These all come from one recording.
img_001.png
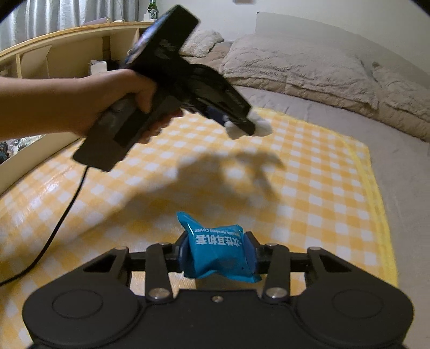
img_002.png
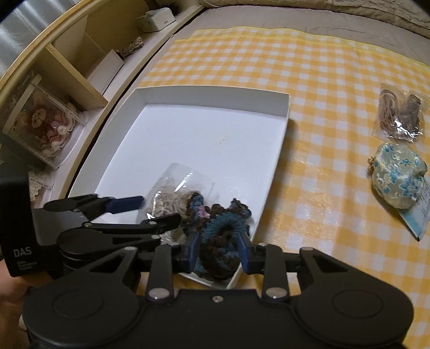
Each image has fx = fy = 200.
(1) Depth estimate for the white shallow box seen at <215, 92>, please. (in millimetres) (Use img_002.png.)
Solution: ~310mm.
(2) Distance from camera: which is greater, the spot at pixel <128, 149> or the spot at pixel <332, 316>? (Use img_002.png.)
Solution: The spot at pixel <128, 149>.
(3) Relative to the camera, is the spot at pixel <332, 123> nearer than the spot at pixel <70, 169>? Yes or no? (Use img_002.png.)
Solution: Yes.
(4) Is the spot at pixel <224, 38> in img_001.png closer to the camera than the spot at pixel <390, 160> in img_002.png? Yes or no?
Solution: No.
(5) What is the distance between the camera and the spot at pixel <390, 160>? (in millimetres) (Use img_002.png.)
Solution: ~178mm.
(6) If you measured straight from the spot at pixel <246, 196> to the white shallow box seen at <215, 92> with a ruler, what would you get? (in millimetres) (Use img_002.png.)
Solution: ~183mm.
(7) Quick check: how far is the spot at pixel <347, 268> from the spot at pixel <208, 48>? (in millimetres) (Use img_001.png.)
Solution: ~1050mm.
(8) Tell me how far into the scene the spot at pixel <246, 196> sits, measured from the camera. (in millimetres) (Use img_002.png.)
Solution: ~262mm.
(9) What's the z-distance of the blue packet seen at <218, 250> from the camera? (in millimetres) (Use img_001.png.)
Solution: ~111mm.
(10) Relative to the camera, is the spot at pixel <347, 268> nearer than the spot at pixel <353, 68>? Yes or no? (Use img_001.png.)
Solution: Yes.
